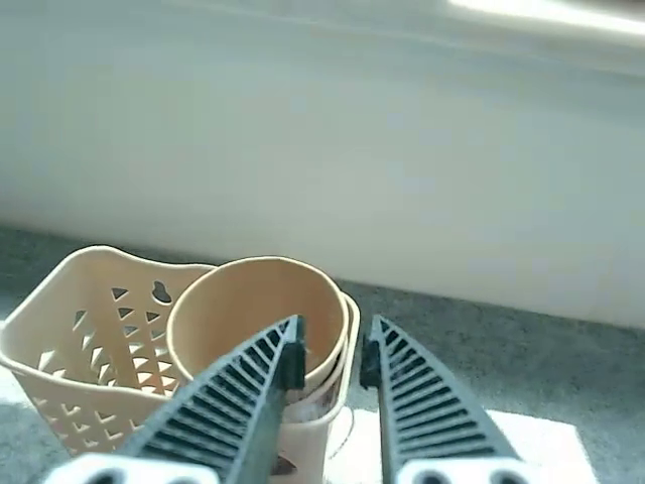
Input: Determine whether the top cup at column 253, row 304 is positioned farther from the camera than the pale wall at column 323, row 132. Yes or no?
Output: No
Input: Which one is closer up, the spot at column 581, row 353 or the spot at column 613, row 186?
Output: The spot at column 613, row 186, I think.
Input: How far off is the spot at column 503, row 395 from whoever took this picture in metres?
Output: 0.373 meters, roughly.
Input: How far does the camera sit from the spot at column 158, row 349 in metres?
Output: Roughly 0.281 meters.
